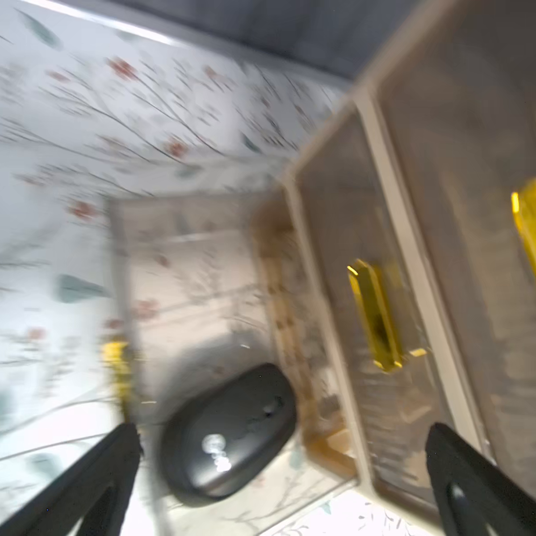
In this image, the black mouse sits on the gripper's left.
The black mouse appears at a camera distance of 20cm.
